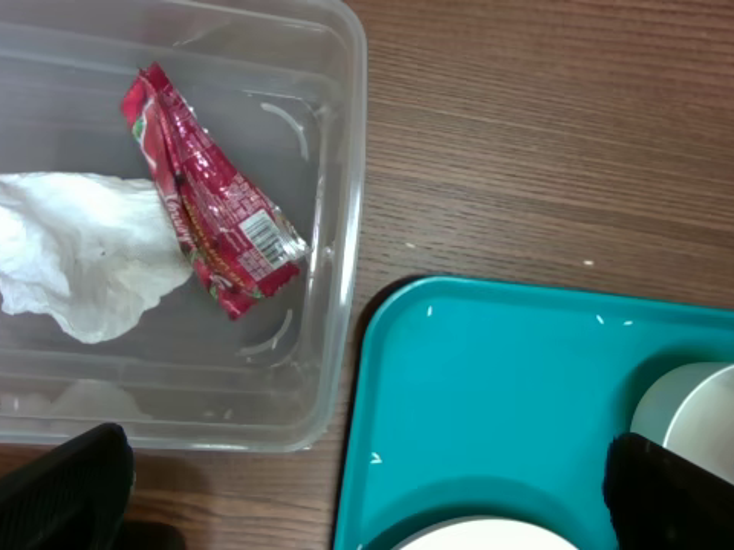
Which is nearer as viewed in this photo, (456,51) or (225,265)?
(225,265)

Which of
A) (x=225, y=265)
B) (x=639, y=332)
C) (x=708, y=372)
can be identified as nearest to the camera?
(x=225, y=265)

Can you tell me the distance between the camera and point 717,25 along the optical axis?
0.328 metres

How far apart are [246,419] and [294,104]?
0.191m

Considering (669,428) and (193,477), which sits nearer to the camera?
(669,428)

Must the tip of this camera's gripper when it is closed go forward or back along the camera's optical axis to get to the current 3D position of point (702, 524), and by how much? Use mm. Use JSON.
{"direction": "back", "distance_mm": 26}

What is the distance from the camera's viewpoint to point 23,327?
0.930 feet

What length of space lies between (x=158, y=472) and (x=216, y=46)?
9.89 inches

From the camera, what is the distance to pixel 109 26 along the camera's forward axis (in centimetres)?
26.9

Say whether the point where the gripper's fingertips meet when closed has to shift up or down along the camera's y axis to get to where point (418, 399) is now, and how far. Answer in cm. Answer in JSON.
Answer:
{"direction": "down", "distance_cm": 4.4}

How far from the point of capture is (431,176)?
0.310m

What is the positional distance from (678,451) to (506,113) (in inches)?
8.91

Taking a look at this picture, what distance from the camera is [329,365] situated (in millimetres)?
204

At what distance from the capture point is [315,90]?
0.966ft

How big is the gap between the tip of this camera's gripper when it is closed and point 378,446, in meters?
0.228

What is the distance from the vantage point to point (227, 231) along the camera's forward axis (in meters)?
0.278

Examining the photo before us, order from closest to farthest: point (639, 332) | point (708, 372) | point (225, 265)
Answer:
point (225, 265) < point (708, 372) < point (639, 332)

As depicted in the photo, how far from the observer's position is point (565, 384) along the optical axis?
324mm

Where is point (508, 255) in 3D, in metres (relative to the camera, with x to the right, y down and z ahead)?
(0.091, -0.012, 0.318)

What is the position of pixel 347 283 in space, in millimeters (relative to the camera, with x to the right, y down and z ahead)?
(-8, 3, 205)

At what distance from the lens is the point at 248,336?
11.77 inches

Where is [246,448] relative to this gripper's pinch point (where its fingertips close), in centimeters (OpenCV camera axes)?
(-4.8, 3.6, 10.5)

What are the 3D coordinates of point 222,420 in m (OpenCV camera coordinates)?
(-0.087, 0.088, 0.300)

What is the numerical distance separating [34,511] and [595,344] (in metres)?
0.323

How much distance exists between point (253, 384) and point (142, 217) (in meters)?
0.115

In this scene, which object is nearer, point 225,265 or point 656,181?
point 225,265

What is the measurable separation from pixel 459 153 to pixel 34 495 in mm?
285
